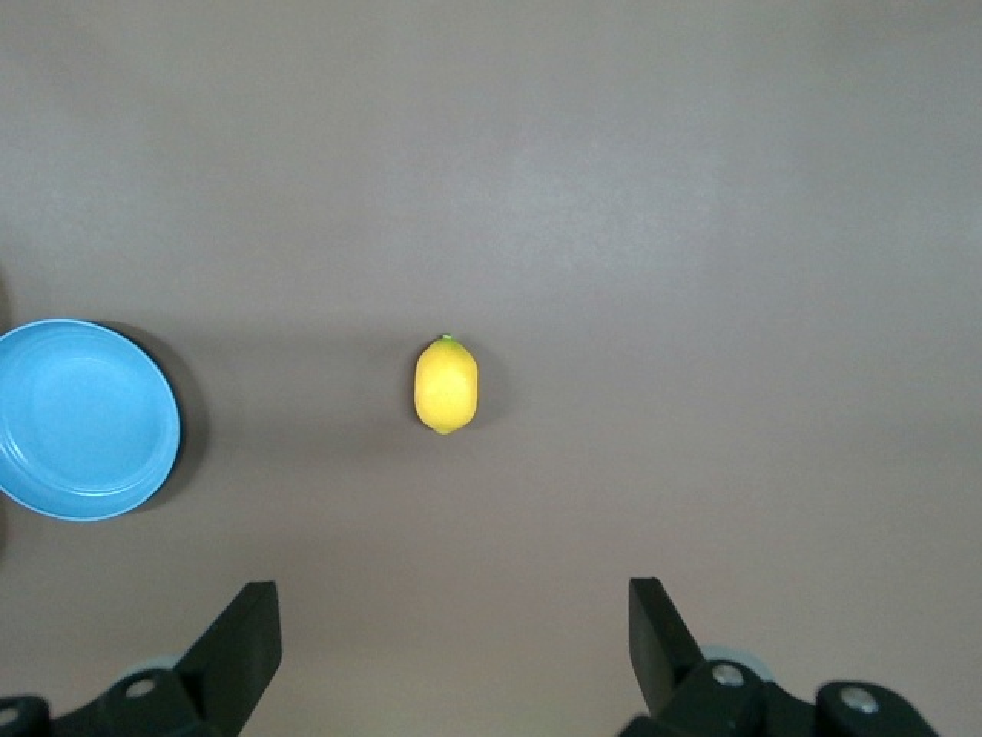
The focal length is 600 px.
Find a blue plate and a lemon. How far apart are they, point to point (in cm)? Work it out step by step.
Blue plate: pixel (89, 423), depth ≈ 58.4 cm
Lemon: pixel (445, 367), depth ≈ 53.1 cm
Offset across the image ≈ 36.2 cm
Depth offset = 58.4 - 53.1 = 5.3 cm
Distance = √(offset across the image² + depth offset²) = √(36.2² + 5.3²) = 36.6 cm
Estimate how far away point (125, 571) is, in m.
0.616
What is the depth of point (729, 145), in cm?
55.9
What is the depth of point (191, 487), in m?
0.602
